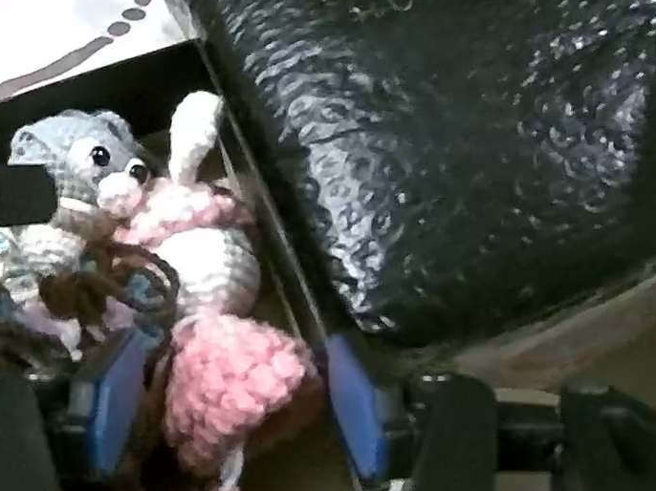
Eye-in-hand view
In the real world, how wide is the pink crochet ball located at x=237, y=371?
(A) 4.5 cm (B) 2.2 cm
A
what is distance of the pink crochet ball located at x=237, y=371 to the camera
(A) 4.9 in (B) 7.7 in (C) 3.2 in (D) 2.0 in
B
